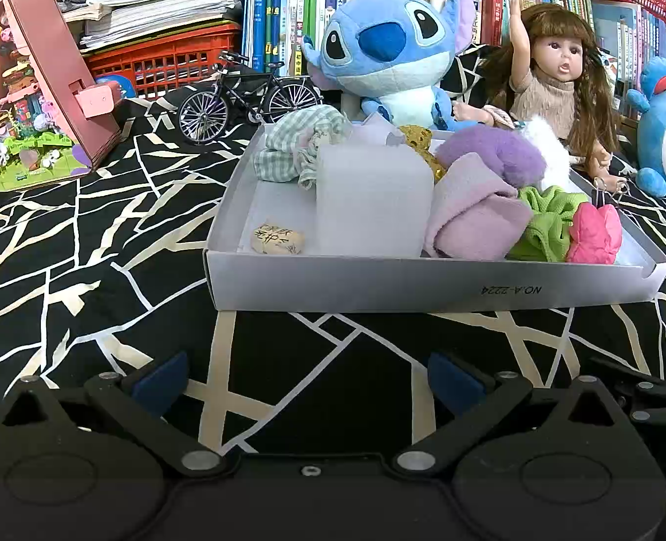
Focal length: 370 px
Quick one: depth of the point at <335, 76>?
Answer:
0.364 m
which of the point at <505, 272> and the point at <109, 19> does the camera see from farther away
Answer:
The point at <109, 19>
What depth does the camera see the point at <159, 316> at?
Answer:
0.173 m
